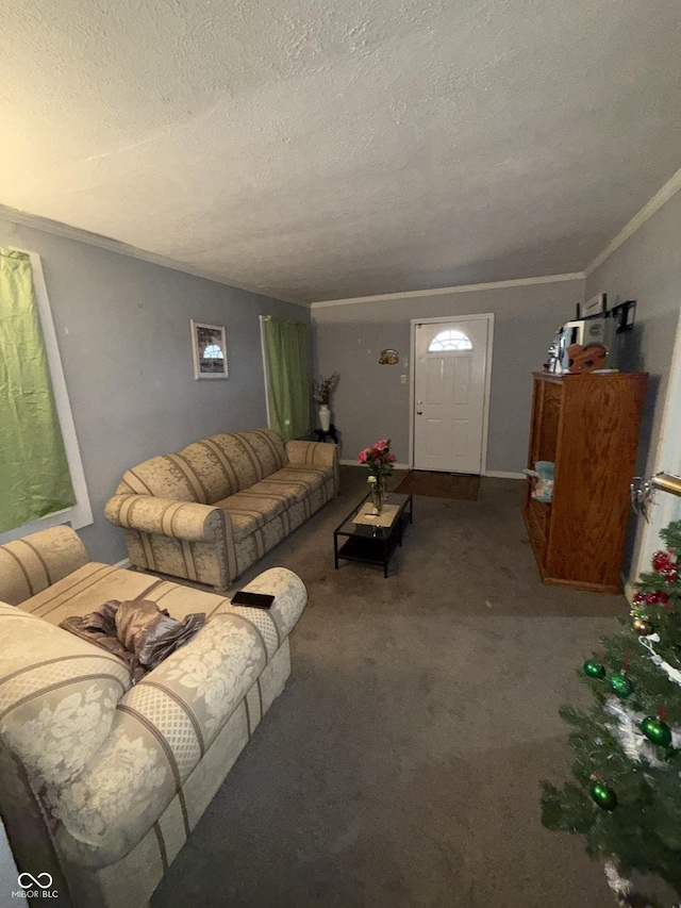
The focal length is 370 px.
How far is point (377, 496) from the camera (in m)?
2.785
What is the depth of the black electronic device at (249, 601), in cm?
138.2
